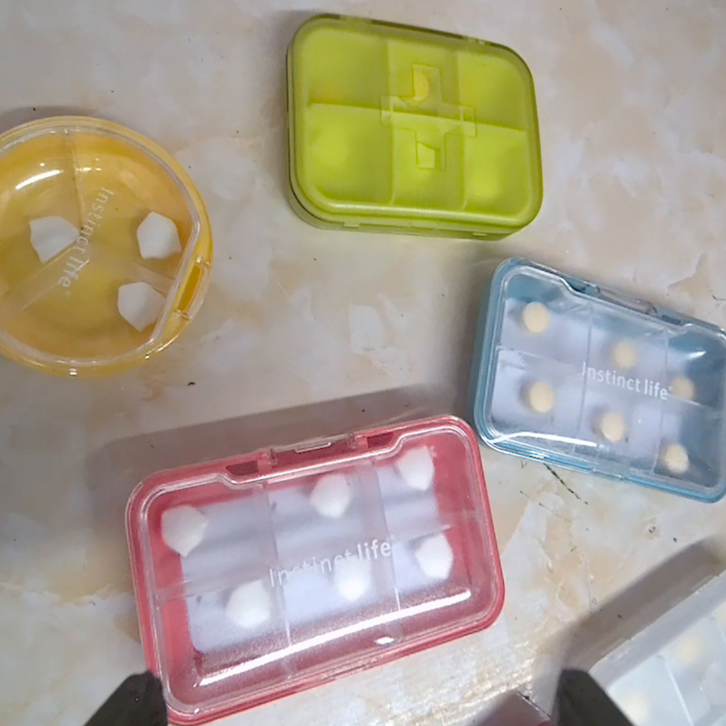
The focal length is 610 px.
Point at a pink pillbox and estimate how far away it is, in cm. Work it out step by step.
Pixel: (312, 567)
Edge pixels: (137, 607), (493, 530)
Size in pixels = sqrt((493 - 137)^2 + (607 - 530)^2) = 364 px
Physical size: about 11.5 cm
Depth = focal length * physical size / size in pixels = 610 * 11.5 / 364 = 19.3 cm
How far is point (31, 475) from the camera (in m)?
0.185
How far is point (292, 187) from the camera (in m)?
0.216
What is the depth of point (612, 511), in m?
0.247
